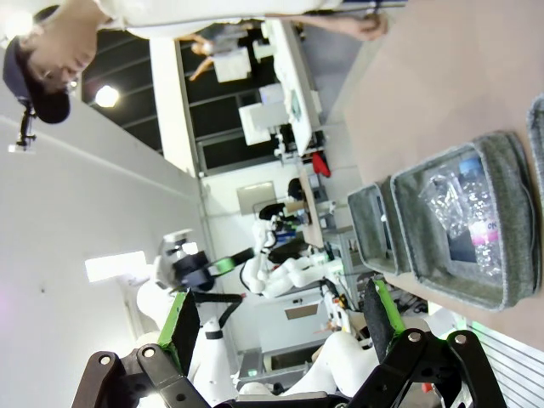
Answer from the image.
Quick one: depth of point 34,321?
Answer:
1.33 metres
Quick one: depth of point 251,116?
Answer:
4.57 metres
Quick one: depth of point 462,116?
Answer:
0.41 metres
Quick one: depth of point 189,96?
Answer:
5.68 metres
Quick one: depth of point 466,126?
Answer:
0.41 metres
